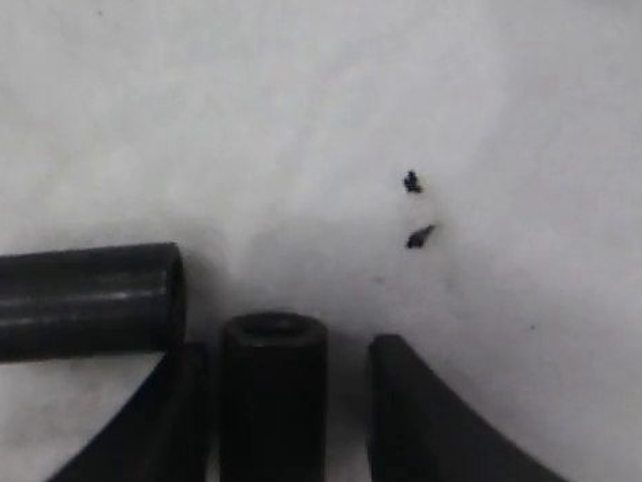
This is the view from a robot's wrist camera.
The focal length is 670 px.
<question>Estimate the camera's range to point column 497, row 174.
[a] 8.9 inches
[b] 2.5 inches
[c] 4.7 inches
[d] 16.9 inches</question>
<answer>[c]</answer>
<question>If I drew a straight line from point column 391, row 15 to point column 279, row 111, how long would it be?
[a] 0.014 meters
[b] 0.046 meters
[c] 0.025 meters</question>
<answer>[c]</answer>
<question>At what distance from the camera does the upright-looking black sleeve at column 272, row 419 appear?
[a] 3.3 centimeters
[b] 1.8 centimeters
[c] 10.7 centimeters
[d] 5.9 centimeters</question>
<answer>[c]</answer>
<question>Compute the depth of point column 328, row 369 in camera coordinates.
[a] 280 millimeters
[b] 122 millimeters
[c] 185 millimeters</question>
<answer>[b]</answer>
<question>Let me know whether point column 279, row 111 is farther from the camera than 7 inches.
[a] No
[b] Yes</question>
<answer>[a]</answer>
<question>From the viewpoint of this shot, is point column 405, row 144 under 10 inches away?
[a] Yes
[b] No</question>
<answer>[a]</answer>
